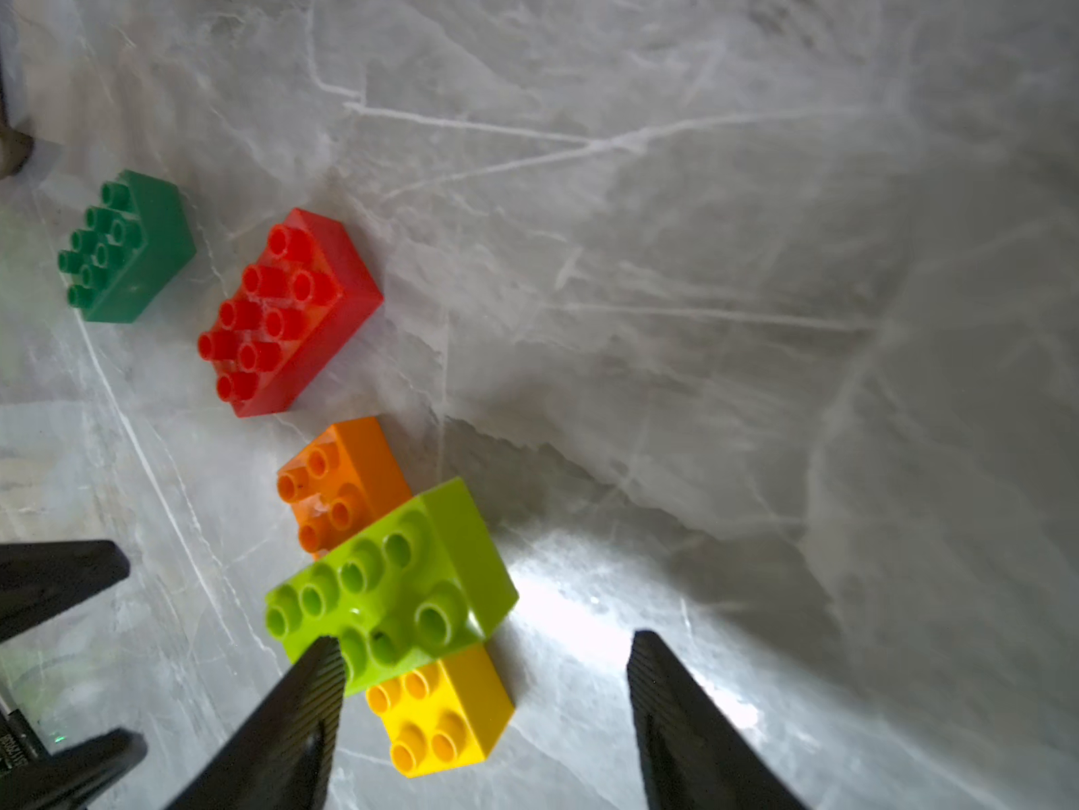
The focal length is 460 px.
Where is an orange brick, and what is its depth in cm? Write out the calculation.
Pixel: (344, 484)
Opposite edges: (293, 512), (390, 450)
Size in pixels = √((390 - 293)² + (512 - 450)²) = 115 px
Actual size ≈ 3.6 cm
Distance from the camera = focal length · actual size / size in pixels = 460 · 3.6 / 115 = 14.4 cm
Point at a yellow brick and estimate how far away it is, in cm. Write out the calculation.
Pixel: (443, 707)
Opposite edges: (390, 739), (505, 692)
Size in pixels = √((505 - 390)² + (739 - 692)²) = 124 px
Actual size ≈ 3.7 cm
Distance from the camera = focal length · actual size / size in pixels = 460 · 3.7 / 124 = 13.7 cm
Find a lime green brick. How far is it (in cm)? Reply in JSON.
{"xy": [411, 592], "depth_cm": 10.3}
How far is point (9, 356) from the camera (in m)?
0.300
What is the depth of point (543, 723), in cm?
13.3
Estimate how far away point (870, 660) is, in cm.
9.5
